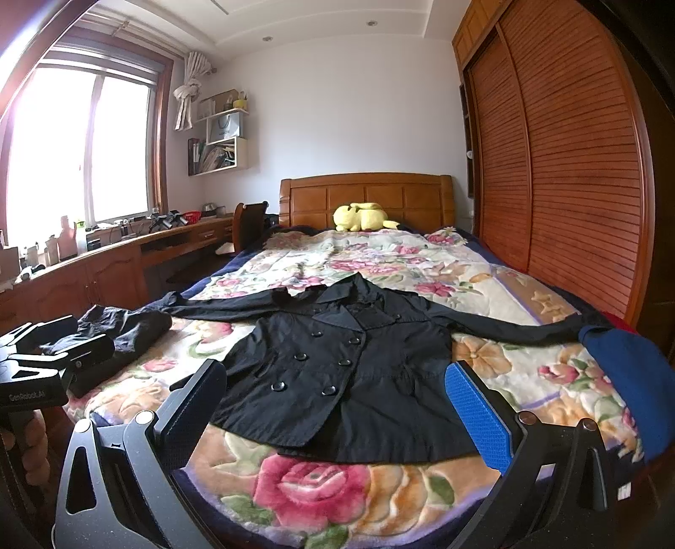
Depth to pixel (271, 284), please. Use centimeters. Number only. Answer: 102
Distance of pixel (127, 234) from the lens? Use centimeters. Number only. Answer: 130
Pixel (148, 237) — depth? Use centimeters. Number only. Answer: 122
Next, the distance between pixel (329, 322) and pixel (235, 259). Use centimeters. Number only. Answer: 92
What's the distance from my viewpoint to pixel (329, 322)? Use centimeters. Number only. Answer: 66
